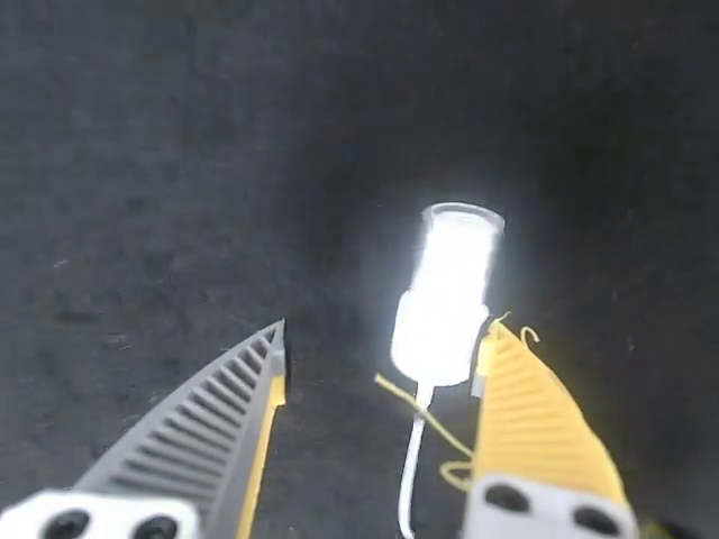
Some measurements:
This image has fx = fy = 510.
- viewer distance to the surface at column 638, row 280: 13.8 centimetres
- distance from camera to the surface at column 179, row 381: 15.1 centimetres
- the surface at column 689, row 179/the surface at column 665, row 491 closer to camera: the surface at column 689, row 179
